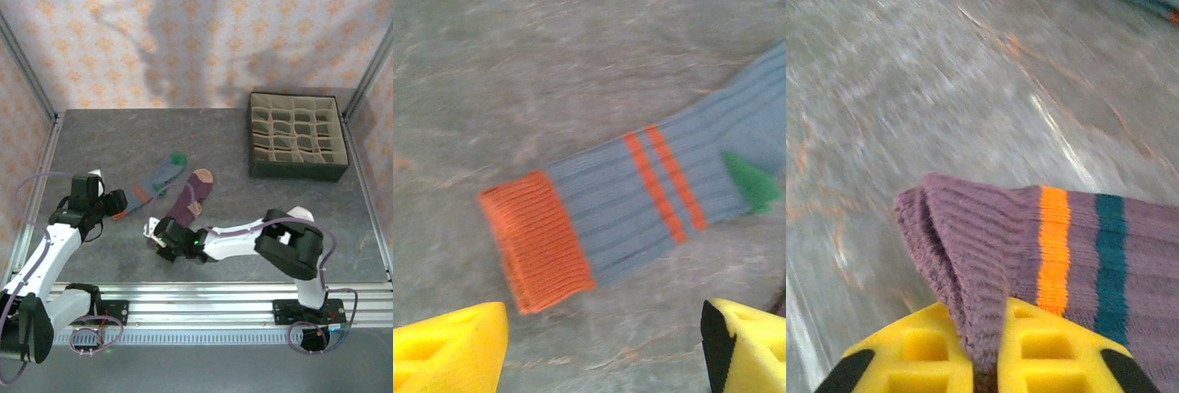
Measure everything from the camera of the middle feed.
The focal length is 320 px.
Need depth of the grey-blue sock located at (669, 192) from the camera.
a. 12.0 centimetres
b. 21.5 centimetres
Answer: b
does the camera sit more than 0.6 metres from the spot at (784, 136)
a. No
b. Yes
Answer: a
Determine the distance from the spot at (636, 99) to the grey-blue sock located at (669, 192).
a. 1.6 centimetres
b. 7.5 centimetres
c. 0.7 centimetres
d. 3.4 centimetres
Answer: b
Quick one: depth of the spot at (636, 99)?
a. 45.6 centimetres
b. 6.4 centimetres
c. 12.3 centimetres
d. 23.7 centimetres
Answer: d
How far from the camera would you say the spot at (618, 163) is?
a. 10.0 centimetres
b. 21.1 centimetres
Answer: b
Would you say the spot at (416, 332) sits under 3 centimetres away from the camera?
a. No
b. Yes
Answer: a
